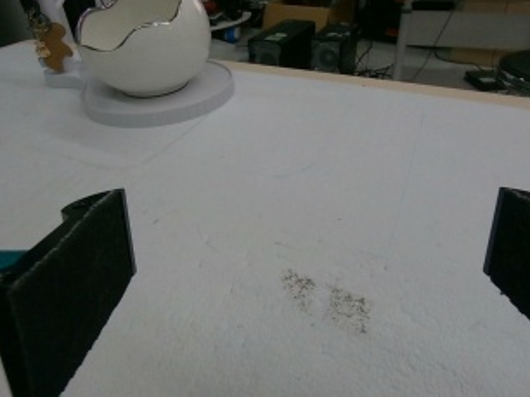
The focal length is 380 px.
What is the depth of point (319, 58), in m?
1.71
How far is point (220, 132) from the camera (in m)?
0.35
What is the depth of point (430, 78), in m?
2.08
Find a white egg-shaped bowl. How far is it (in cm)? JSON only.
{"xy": [142, 35], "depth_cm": 33.2}
